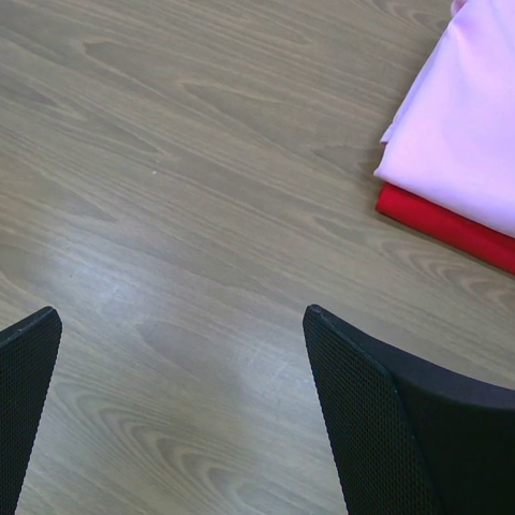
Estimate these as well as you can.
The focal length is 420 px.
How much approach distance remains between the fingertips and the folded red t-shirt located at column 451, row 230 (centimeters)? Leave out the unit.
14.1

Which way must you shift to be aligned with the folded red t-shirt: left or right?
right

